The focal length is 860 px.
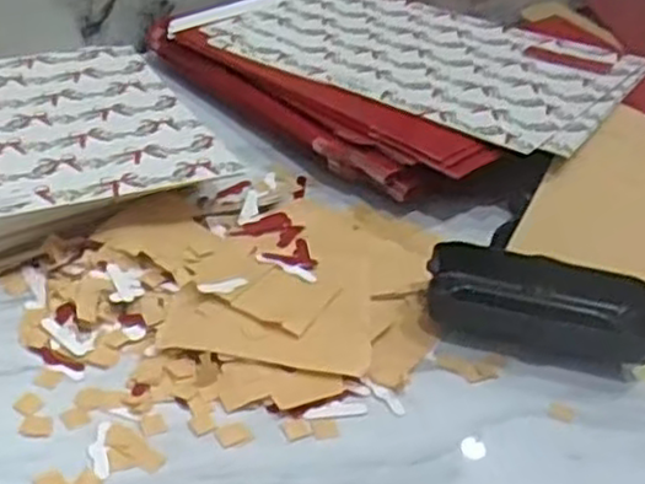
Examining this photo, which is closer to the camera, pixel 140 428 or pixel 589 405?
pixel 140 428

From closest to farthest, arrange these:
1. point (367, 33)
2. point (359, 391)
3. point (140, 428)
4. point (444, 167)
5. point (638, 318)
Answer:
point (140, 428)
point (359, 391)
point (638, 318)
point (444, 167)
point (367, 33)

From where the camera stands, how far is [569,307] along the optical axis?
1.431 ft

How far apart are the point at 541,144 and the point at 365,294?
5.93 inches

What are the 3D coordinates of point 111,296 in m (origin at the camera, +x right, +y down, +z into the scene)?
(-0.099, 0.026, 0.396)

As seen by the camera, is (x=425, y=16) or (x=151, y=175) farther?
(x=425, y=16)

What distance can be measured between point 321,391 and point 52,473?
120mm

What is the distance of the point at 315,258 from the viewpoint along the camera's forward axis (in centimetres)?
45.0

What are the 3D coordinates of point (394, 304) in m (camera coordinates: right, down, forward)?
(0.036, 0.031, 0.434)

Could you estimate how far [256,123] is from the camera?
55.9 centimetres

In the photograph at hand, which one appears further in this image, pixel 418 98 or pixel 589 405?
pixel 418 98

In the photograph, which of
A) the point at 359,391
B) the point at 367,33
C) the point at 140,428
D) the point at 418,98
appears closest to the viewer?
the point at 140,428

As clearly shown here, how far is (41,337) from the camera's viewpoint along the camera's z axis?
0.382 metres

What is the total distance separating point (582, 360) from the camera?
1.378ft

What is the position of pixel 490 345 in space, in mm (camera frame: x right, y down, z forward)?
(81, 50, 420)

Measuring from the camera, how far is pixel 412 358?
15.98 inches

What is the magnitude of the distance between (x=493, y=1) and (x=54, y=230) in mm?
612

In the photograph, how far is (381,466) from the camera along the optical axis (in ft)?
1.148

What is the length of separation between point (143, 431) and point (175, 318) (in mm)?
63

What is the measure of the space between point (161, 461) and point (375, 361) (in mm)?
110

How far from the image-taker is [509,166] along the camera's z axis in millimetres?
510

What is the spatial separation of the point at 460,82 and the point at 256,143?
0.456ft

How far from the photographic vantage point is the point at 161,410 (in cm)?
35.6
